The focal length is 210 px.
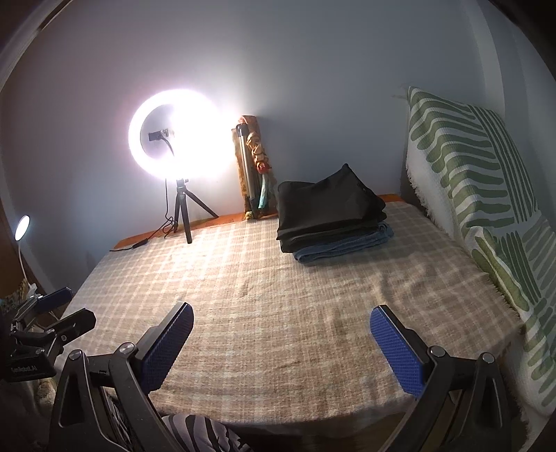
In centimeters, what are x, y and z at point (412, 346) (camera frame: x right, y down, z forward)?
(5.8, 4.2, 7.3)

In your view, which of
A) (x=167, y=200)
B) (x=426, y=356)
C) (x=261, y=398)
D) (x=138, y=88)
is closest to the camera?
(x=426, y=356)

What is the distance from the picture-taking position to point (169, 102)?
506 mm

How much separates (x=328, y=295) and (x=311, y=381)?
165 millimetres

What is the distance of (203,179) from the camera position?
0.701 m

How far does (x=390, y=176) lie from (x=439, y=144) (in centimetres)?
26.3

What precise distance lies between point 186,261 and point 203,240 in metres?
0.091

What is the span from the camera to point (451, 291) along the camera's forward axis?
318mm

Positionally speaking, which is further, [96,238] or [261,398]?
[96,238]

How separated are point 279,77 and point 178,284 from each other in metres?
0.662

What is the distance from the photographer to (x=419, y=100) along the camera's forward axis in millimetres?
476

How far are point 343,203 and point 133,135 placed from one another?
25.92 inches

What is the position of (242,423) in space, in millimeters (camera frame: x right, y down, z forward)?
(-47, 245, 227)

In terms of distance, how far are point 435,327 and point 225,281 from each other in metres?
0.423

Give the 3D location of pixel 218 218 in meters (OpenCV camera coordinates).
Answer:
(-0.202, -0.094, 0.746)

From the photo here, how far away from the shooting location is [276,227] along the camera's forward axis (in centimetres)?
61.9

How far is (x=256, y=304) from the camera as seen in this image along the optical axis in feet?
1.316

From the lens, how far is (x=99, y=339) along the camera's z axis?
13.85 inches

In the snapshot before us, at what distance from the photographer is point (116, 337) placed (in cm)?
36.2

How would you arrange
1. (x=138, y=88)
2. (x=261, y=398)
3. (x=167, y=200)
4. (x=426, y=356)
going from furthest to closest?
(x=167, y=200) → (x=138, y=88) → (x=261, y=398) → (x=426, y=356)

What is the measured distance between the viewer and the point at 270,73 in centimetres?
53.2

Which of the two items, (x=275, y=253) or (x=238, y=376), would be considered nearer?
(x=238, y=376)
